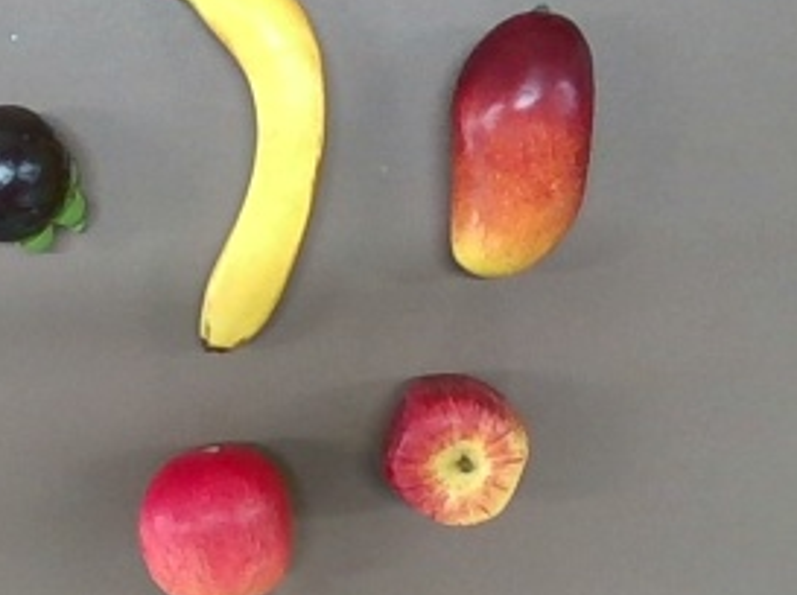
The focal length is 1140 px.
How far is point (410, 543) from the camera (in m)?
0.597
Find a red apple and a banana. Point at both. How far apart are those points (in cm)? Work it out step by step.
Red apple: pixel (453, 456), depth: about 51.1 cm
Banana: pixel (252, 13), depth: about 50.0 cm
Offset across the image: about 21.7 cm
Depth offset = 51.1 - 50.0 = 1.1 cm
Distance = sqrt(offset across the image^2 + depth offset^2) = sqrt(21.7^2 + 1.1^2) = 21.7 cm
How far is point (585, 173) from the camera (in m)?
0.511
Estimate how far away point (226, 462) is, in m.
0.543
